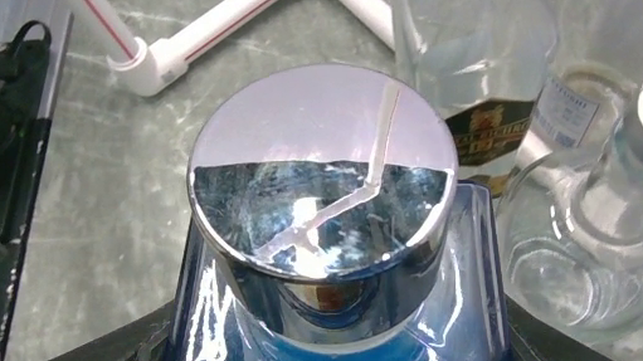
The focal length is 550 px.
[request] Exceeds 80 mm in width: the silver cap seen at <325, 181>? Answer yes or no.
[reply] No.
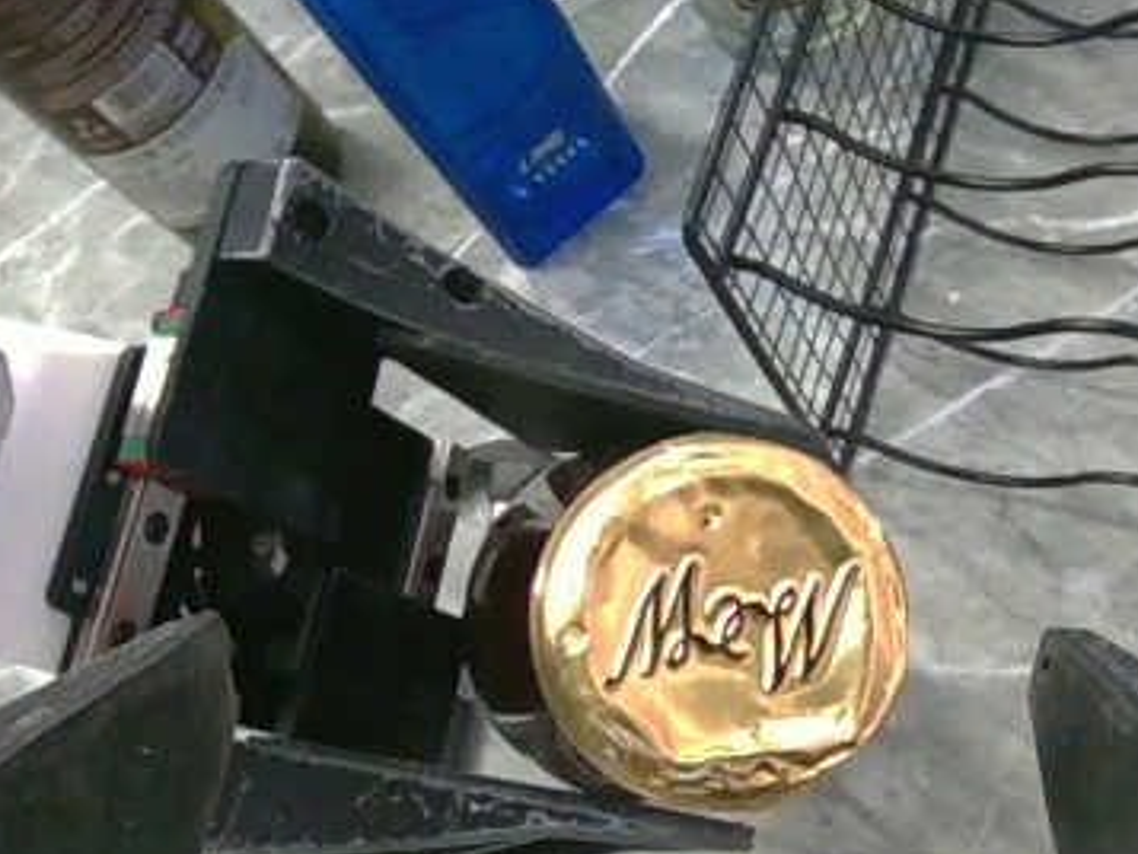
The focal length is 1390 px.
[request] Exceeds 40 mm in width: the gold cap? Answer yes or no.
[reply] No.
